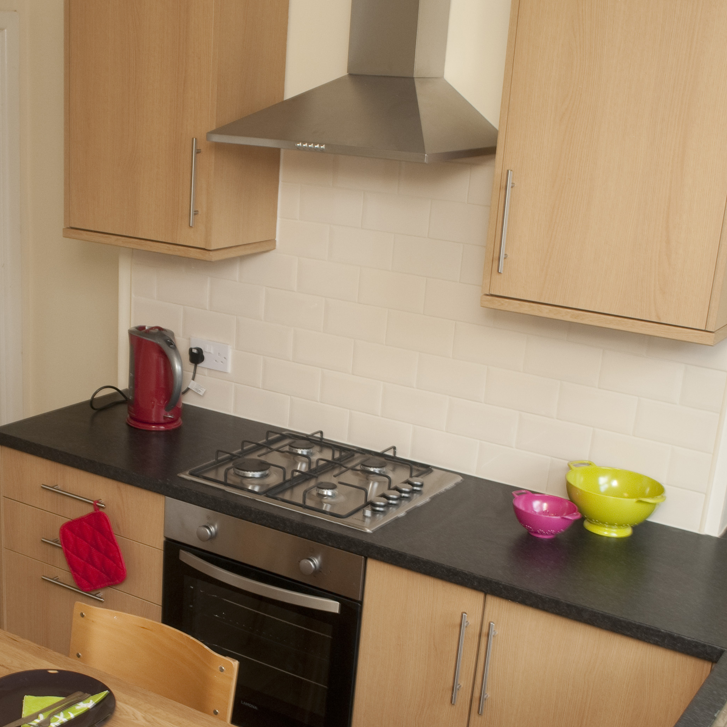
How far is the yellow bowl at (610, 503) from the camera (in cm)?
286.6
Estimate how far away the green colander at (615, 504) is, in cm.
286.6
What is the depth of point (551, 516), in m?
2.79
